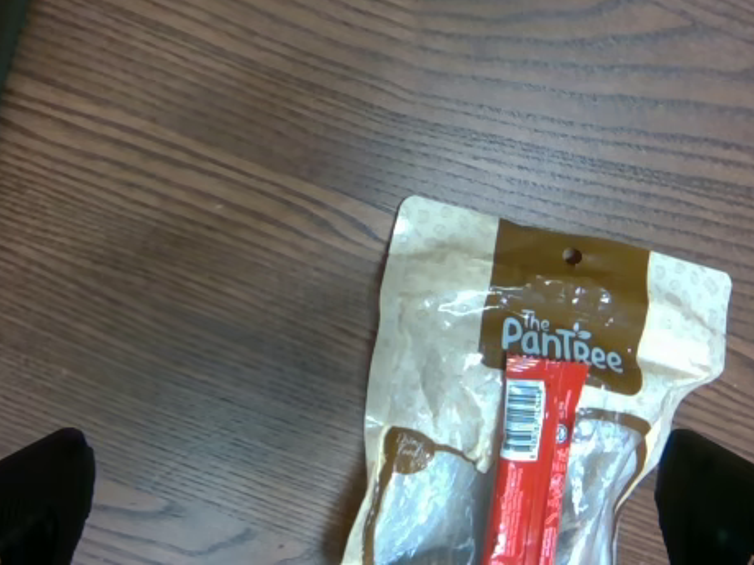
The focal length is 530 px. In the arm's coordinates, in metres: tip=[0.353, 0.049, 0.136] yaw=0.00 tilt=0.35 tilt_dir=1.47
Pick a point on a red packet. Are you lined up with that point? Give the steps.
Red packet: at (541, 382)
Where the gripper would land: (353, 311)
Gap right in the picture ~ 0.075 m
Gap up in the picture ~ -0.024 m
Picture right, in the arm's axes = (cos(yaw), sin(yaw)) = (cos(0.00), sin(0.00)) = (1.000, 0.000)
Picture up, in the arm's axes = (-sin(yaw), cos(yaw)) = (0.000, 1.000)
Move = gap right * picture right + gap up * picture up = 0.075 * (1.000, 0.000) + (-0.024) * (0.000, 1.000) = (0.075, -0.024) m
New position = tip + move = (0.353, 0.049) + (0.075, -0.024) = (0.428, 0.025) m
Distance to move = sqrt(0.075**2 + (-0.024)**2) = 0.079 m
Lined up (within 0.02 m)? 0.079 >= 0.02, so no
